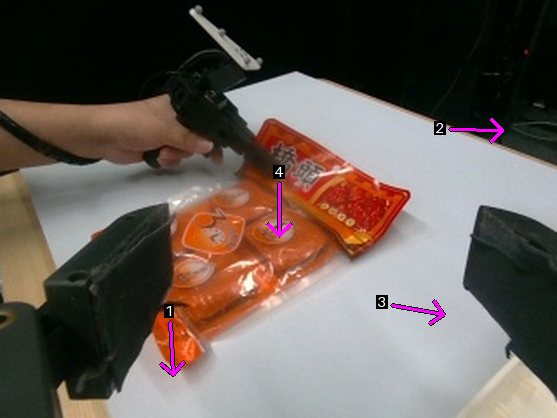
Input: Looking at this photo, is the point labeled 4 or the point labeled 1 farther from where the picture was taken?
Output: The point labeled 4.
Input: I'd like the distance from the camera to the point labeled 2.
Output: Around 65.0 inches.
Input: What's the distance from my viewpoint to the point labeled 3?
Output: Around 11.1 inches.
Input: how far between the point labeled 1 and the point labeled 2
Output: Around 71.3 inches.
